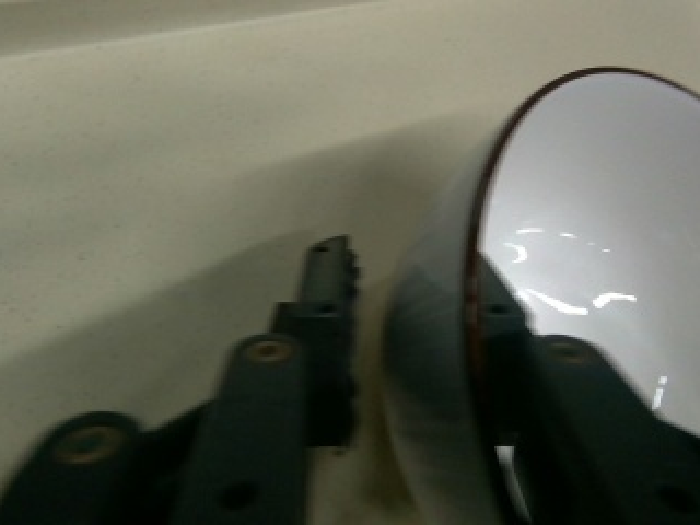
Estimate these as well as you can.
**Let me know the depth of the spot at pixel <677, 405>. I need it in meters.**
0.164m

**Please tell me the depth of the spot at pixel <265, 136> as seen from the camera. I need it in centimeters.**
12.9cm

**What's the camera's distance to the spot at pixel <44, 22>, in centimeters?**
10.7cm

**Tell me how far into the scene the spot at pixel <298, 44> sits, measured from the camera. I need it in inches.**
5.6in

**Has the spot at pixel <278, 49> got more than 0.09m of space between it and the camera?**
yes

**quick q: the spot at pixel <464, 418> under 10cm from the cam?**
yes

